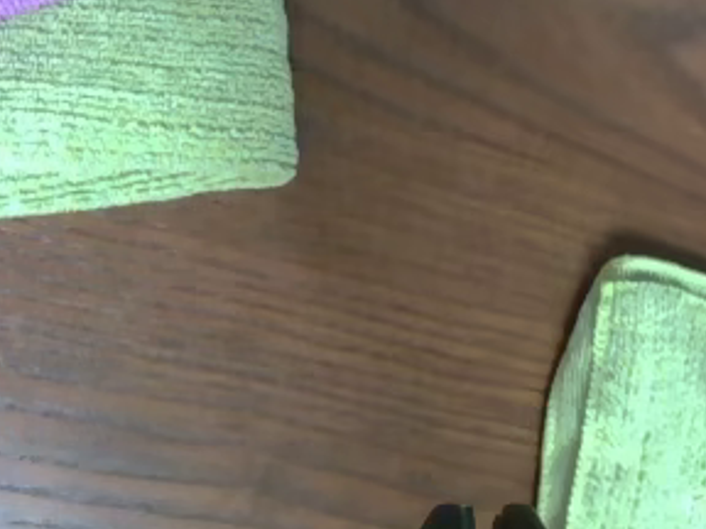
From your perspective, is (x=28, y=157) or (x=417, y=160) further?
(x=417, y=160)

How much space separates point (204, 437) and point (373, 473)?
53 millimetres

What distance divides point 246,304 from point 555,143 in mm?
119

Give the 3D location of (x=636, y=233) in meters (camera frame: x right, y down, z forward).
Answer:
(0.103, -0.011, 0.279)

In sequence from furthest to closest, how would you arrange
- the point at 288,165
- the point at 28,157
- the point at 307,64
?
1. the point at 307,64
2. the point at 288,165
3. the point at 28,157

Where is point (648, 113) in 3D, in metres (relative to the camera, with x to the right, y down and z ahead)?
(0.109, -0.056, 0.282)

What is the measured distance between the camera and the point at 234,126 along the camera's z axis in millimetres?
221

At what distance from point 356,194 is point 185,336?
0.067 m

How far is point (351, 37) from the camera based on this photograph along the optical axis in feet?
0.845

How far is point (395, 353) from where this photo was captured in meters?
0.258

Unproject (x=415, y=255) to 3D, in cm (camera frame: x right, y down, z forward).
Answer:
(2.1, -0.3, 26.0)

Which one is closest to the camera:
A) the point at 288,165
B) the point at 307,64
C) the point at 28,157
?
the point at 28,157

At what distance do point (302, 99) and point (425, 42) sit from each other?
0.046m

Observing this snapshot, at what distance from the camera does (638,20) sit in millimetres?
282

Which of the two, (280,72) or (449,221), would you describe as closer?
(280,72)

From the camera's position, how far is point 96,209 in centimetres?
23.9

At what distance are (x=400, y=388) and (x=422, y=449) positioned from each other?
2.1cm

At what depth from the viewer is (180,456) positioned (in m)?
0.242

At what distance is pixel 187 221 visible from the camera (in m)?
0.245

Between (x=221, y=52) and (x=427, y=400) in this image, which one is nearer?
(x=221, y=52)

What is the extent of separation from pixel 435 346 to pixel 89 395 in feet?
0.339

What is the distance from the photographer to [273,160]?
9.03 inches

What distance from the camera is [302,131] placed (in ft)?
0.831
